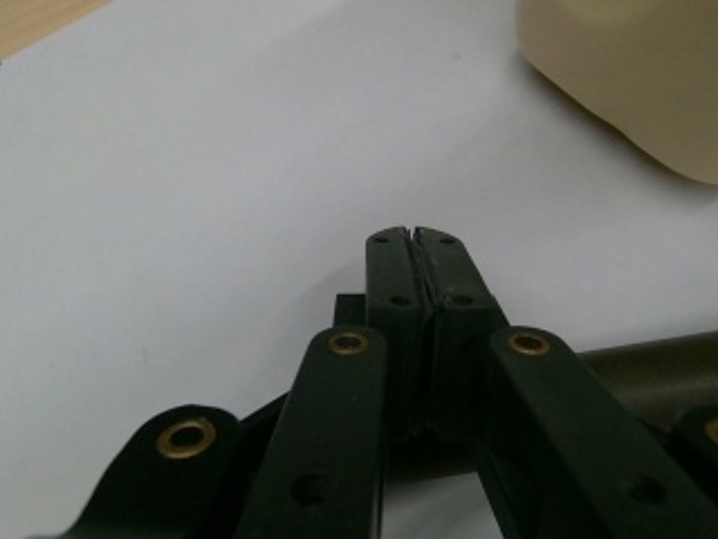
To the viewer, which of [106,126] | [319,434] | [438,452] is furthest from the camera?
[106,126]

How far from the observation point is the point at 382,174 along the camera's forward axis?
13.1cm

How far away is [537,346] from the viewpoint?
72 millimetres

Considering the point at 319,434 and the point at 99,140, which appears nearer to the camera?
the point at 319,434

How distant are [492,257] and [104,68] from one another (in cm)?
14.6

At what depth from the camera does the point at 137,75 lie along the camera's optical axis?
165 mm

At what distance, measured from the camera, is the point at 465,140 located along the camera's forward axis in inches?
5.22

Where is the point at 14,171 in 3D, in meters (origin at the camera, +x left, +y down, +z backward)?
(0.106, -0.030, -0.153)

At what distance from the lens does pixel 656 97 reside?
10.3 centimetres

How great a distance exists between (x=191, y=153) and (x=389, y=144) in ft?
0.19

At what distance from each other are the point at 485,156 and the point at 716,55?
5.4cm

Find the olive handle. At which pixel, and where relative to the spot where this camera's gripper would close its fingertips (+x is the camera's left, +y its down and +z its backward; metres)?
(707,364), offset (-0.044, 0.014, 0.033)

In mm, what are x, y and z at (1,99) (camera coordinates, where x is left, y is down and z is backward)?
(122, -58, -170)

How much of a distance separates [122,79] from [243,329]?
0.11 metres

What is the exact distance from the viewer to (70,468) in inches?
4.25

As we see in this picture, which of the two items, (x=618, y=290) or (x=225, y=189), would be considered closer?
(x=618, y=290)

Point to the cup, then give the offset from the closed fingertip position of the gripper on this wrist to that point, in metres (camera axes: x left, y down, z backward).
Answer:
[687,77], offset (-0.052, -0.041, 0.017)

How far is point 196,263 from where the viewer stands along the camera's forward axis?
0.13 m

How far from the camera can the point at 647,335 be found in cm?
10.3
